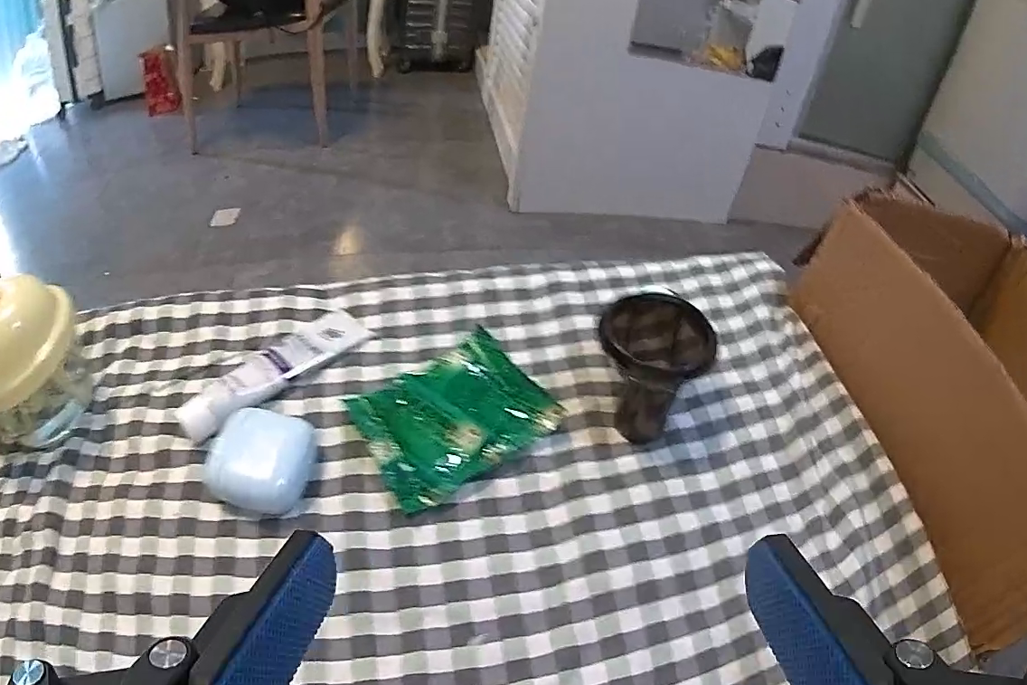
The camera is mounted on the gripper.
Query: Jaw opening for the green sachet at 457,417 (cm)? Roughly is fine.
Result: 6 cm
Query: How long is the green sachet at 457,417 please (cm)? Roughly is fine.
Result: 8 cm
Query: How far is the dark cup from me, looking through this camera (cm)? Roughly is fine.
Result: 28 cm
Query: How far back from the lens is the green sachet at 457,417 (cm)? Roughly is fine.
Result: 26 cm
